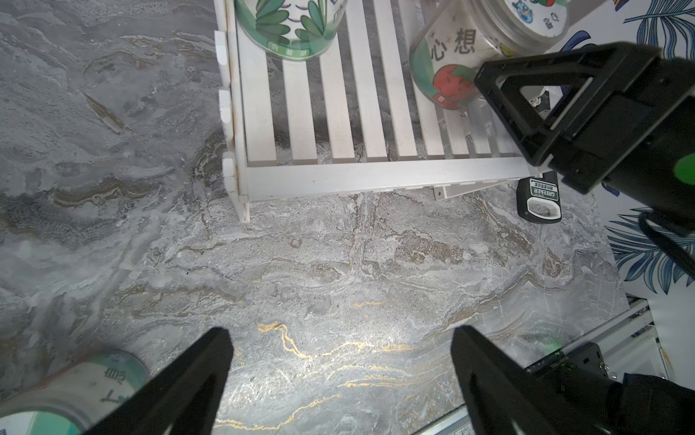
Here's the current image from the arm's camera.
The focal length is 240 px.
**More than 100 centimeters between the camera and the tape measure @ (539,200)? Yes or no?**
no

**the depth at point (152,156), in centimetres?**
26.6

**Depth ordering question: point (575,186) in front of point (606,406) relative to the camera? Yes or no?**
yes

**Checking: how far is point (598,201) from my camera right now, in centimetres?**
56.5

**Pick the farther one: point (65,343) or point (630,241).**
point (630,241)

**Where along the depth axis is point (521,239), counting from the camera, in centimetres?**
42.5

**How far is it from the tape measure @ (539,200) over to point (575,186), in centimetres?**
34.2

